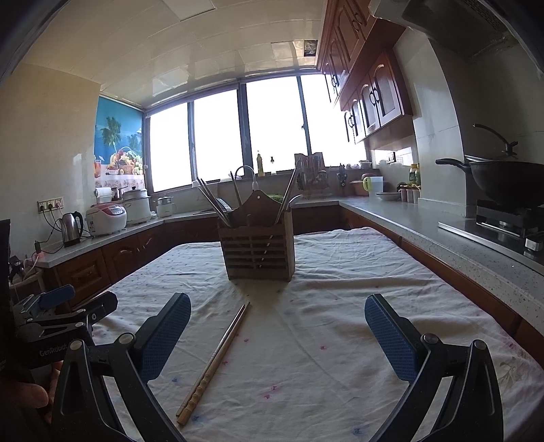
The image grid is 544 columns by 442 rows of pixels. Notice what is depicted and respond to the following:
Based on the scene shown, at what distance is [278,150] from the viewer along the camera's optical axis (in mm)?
2085

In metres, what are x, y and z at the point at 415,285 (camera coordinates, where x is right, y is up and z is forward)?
(0.247, -0.092, 0.305)

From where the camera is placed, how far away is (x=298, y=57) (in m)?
1.553

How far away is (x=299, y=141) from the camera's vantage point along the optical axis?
205.1 cm

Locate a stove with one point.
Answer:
[501,239]

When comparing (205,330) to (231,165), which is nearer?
(205,330)

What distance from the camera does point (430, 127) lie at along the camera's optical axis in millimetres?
624

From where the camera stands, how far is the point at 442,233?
398 millimetres

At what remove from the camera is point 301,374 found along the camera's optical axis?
0.180 metres

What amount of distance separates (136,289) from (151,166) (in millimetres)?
2430

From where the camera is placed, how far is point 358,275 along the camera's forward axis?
0.386 m

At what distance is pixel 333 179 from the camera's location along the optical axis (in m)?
1.764

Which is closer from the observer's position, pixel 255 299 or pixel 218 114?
pixel 255 299

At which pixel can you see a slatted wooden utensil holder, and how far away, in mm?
(260, 253), 416 mm

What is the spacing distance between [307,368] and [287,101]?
238.8cm

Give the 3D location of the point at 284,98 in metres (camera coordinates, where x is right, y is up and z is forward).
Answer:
(0.091, 1.486, 1.965)

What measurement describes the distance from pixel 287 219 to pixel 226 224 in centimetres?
12.3

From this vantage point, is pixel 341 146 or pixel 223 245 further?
pixel 341 146

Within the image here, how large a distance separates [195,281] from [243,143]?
6.496 feet
